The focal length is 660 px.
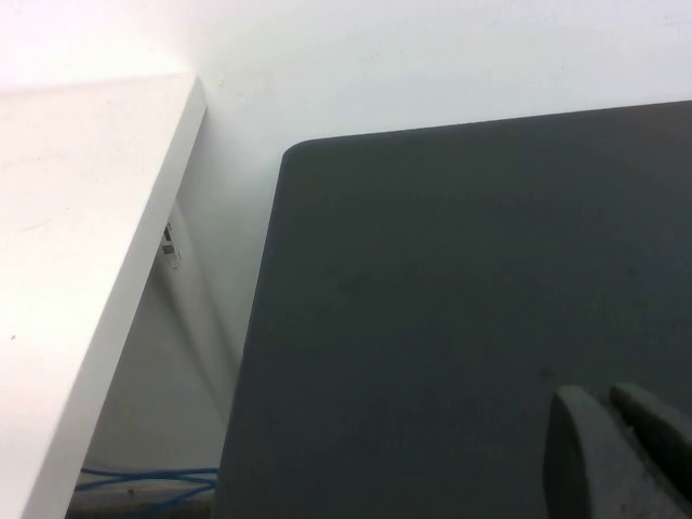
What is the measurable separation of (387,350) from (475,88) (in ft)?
1.129

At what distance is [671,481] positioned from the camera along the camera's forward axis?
89 millimetres

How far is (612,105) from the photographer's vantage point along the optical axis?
2.291 ft

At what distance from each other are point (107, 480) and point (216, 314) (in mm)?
432

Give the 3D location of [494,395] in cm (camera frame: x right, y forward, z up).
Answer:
(9.4, 42.5, -8.3)

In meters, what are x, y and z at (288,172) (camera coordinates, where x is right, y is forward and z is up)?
(-0.063, 0.686, 0.098)

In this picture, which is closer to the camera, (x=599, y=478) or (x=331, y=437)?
(x=599, y=478)

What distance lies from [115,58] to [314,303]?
13.73 inches

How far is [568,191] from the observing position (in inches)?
23.63

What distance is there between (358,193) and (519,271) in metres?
0.188

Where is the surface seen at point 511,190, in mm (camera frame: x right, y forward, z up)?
(151, 612, 70)

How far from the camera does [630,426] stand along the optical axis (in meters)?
0.098

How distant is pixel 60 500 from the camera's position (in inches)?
15.13

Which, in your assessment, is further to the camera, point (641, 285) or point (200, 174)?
point (200, 174)

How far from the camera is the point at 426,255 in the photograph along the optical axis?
0.548 meters

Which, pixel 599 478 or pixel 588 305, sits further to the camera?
pixel 588 305

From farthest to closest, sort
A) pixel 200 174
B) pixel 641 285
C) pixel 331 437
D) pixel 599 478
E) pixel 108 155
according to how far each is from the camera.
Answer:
1. pixel 200 174
2. pixel 108 155
3. pixel 641 285
4. pixel 331 437
5. pixel 599 478

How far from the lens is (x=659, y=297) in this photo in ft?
1.571

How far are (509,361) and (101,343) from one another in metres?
0.277

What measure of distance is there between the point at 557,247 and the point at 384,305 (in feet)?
0.503

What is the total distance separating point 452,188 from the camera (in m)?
0.626

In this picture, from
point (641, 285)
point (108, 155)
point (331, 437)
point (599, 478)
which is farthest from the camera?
point (108, 155)

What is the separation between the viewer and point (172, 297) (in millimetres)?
809
